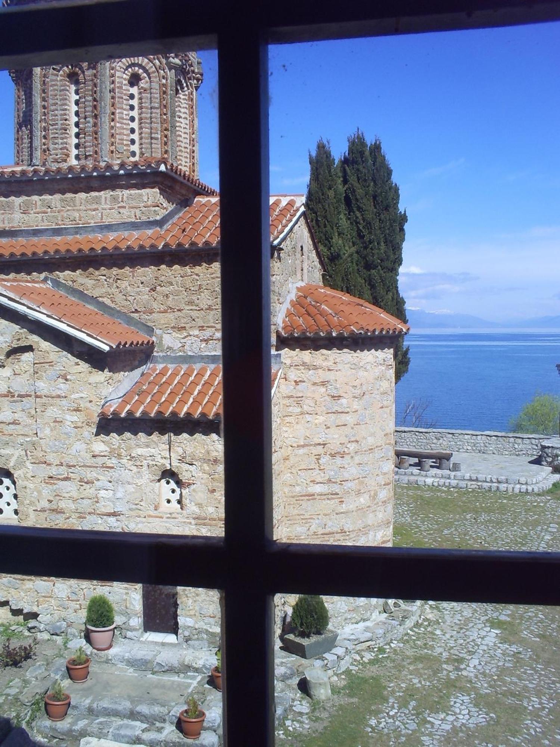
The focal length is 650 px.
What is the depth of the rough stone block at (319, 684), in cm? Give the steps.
Opposite edges: (318, 667), (318, 700)
Real size ≈ 27.8 cm
Apparent size = 700 − 667 = 33 px
Depth = focal length × real size ÷ apparent size = 650 × 27.8 ÷ 33 = 547.6 cm
